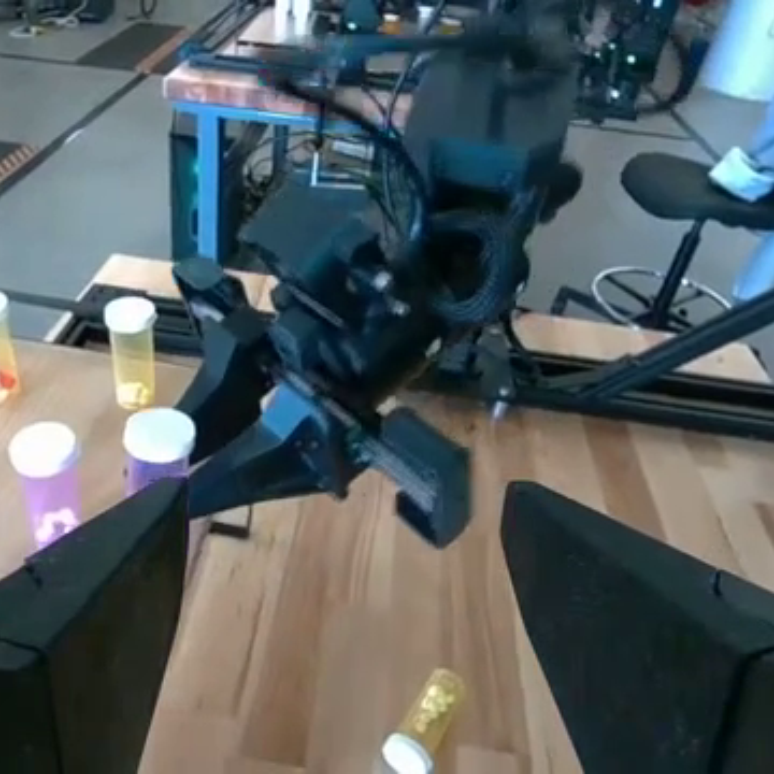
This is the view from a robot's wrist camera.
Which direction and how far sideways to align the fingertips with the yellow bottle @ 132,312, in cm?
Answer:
That's 10.0 cm to the left.
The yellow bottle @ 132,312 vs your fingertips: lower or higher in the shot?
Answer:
The yellow bottle @ 132,312 is higher in the shot.
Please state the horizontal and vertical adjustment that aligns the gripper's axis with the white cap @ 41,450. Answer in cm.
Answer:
It's 11.7 cm to the left and 6.6 cm down.
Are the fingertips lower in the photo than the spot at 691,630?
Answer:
No.
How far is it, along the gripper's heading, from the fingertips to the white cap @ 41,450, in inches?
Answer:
6.6 in forward.
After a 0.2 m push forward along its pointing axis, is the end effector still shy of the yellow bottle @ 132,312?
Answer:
yes
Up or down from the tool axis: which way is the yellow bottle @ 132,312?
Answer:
Shift down.
